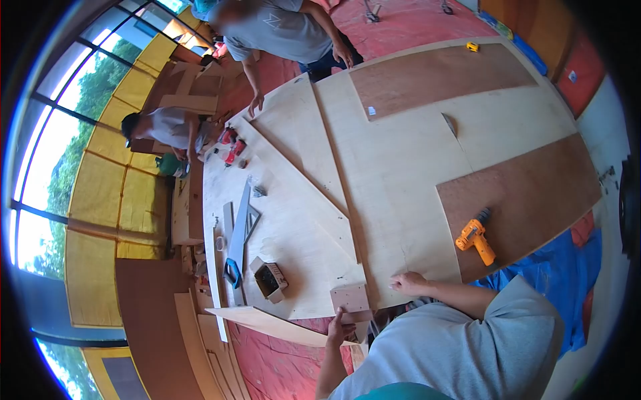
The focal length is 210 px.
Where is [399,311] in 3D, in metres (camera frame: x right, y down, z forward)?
(0.249, 0.338, 0.568)

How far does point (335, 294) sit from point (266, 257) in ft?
1.278

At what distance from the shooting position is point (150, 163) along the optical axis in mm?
2285

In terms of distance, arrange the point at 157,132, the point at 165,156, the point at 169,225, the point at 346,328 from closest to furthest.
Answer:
the point at 346,328 → the point at 157,132 → the point at 165,156 → the point at 169,225

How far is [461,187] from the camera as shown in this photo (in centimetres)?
65.8

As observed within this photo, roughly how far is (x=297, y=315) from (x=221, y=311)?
1.371 ft

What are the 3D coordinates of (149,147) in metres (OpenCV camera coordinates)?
(-2.634, -0.910, 2.221)

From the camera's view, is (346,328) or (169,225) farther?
(169,225)

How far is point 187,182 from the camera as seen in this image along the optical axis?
217.3 cm

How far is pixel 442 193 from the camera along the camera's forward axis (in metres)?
0.694

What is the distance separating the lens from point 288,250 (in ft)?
3.030

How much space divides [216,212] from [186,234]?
1.165 meters

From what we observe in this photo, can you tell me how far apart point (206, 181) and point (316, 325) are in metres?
1.467

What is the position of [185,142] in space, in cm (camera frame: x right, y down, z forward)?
(-107.2, -50.6, 130.8)

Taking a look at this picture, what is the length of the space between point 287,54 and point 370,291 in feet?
4.244

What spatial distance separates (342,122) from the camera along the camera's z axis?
0.936 meters

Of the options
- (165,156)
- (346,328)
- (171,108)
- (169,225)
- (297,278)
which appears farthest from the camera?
(169,225)

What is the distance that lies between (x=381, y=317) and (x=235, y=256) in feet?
2.606

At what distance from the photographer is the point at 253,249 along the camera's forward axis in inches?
39.66

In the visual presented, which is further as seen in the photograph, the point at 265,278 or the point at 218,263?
the point at 218,263

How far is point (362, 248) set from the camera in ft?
2.598

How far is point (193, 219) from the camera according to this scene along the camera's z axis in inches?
81.05

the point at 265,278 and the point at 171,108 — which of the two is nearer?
the point at 265,278
